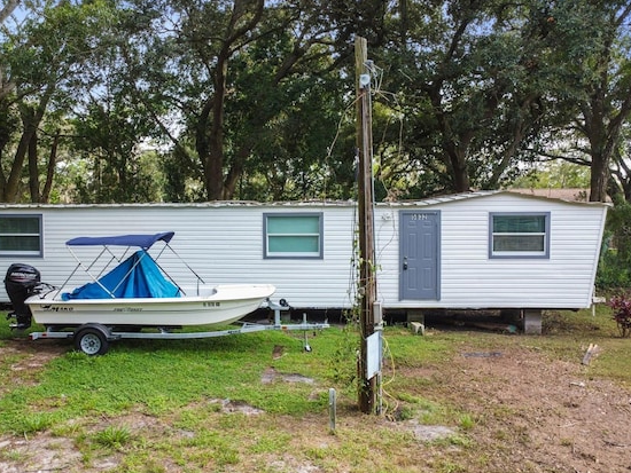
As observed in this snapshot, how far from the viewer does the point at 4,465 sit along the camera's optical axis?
368 cm

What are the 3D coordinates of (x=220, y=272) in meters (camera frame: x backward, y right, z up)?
(-9.44, -1.83, -0.68)

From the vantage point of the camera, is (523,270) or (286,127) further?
(286,127)

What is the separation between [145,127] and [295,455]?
14614 mm

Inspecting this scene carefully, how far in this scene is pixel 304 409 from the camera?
4913 mm

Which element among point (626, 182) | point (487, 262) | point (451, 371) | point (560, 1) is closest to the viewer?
point (451, 371)

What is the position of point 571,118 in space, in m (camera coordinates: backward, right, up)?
(-16.05, 8.25, 3.81)

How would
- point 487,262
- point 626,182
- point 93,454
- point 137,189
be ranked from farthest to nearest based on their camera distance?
point 626,182, point 137,189, point 487,262, point 93,454

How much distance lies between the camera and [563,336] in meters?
9.07

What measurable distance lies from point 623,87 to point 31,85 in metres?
16.4

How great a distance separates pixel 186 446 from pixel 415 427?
205cm

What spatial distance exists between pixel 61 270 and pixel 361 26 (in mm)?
9608

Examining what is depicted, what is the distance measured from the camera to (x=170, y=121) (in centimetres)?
1651

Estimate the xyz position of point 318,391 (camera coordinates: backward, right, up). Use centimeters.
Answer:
(-553, 3, -173)

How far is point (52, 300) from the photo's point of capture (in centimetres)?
673

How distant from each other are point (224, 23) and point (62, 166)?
1471cm

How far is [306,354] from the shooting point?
23.3 feet

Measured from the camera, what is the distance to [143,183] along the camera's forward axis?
1740 cm

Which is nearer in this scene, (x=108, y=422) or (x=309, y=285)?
(x=108, y=422)

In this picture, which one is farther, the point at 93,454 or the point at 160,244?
the point at 160,244

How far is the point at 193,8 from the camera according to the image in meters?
11.9

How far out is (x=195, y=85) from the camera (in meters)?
15.8

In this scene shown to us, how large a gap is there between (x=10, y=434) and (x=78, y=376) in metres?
1.54
